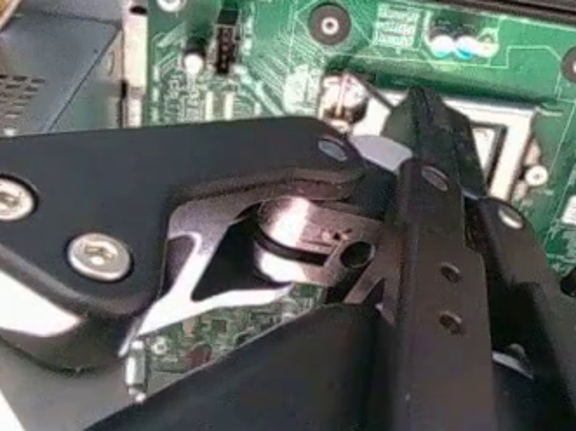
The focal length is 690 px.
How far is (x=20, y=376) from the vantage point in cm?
7.4

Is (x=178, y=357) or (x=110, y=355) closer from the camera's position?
(x=110, y=355)

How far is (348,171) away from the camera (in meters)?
0.113

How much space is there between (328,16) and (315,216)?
0.303 ft

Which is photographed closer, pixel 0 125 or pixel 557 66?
pixel 0 125

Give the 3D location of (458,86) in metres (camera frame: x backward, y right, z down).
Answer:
(-0.200, 0.051, -0.039)

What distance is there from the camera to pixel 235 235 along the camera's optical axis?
0.118 metres

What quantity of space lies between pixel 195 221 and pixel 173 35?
111 mm

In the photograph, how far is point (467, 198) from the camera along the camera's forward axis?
0.416ft

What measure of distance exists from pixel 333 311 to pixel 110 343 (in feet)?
0.093

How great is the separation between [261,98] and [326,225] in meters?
0.097

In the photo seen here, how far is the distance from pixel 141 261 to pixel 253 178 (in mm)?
27

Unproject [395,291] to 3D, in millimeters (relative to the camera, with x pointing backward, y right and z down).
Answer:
(-89, 14, 10)

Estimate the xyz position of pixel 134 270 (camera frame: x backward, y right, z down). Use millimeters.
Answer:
(-77, -16, 6)

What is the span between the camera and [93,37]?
193mm

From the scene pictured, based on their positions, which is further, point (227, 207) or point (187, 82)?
point (187, 82)

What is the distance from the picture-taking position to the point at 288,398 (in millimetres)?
75

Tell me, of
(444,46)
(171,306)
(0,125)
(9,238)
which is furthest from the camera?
(444,46)

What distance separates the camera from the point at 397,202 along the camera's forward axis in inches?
4.34

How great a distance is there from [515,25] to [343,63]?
0.051 metres

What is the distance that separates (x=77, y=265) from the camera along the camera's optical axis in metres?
0.074

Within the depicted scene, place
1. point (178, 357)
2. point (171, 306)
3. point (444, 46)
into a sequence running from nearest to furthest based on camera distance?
point (171, 306) → point (444, 46) → point (178, 357)

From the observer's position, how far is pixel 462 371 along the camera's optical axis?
0.253 ft
